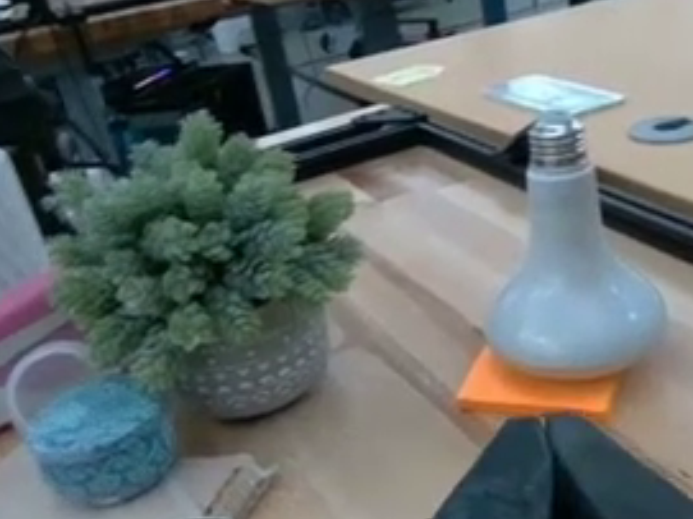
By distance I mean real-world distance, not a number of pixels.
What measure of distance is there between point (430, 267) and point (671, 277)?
6.36 inches

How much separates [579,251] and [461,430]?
0.10m

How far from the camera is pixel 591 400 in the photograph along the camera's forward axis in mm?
382

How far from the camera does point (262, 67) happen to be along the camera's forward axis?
297.4 centimetres

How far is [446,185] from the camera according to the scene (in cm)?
70.3

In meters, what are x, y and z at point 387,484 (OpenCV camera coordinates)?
(0.019, 0.101, 0.369)

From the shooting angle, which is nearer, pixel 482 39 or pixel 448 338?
pixel 448 338

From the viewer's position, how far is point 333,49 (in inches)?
151.00

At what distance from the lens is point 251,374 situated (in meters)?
0.43

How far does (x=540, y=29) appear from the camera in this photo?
124.1cm

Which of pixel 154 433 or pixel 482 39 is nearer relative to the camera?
pixel 154 433

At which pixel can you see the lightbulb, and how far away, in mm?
(568, 272), 387 mm

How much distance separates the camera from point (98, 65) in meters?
2.07

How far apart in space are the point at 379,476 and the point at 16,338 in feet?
0.73

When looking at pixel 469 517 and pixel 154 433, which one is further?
pixel 154 433

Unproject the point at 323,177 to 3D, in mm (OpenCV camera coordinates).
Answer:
(-18, -74, 779)

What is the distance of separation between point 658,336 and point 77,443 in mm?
271

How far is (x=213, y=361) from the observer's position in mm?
421
